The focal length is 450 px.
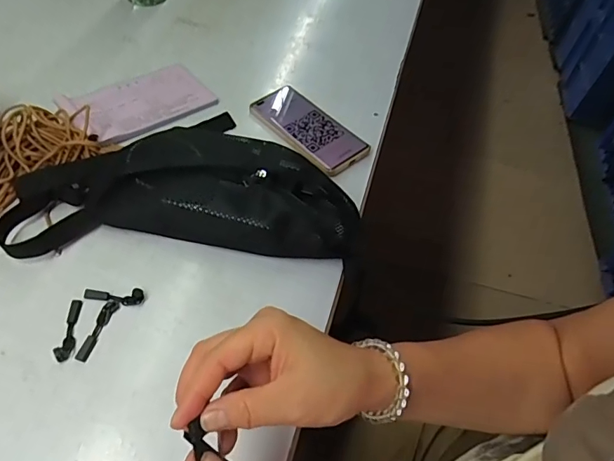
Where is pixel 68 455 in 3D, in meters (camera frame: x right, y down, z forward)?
(-0.191, 0.180, 0.345)

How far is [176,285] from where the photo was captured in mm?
449

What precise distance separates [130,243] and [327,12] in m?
0.63

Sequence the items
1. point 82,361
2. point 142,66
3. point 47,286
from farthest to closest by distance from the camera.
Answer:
point 142,66 → point 47,286 → point 82,361

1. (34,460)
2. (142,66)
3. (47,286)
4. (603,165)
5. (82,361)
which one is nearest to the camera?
(34,460)

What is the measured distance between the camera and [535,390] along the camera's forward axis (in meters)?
0.36

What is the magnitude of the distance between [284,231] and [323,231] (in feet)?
0.12

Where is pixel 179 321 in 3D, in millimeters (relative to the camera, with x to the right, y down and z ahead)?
(-123, 87, 423)

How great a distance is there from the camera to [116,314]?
0.42 metres

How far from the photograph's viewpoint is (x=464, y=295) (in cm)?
140.4

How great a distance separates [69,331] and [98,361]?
42 millimetres

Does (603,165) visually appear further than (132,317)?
Yes

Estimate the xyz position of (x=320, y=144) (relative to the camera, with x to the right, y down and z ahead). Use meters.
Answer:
(0.015, -0.110, 0.587)

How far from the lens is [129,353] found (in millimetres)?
400

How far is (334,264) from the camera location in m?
0.48

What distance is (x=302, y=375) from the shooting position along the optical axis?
0.28 m

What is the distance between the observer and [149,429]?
1.198 ft

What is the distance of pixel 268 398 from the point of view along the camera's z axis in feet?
0.88

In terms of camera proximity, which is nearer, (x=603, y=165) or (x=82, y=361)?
(x=82, y=361)

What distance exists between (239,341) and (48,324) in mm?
241

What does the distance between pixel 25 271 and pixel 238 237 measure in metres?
0.22

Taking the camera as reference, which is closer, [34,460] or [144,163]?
[34,460]

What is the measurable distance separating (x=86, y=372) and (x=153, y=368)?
2.31 inches
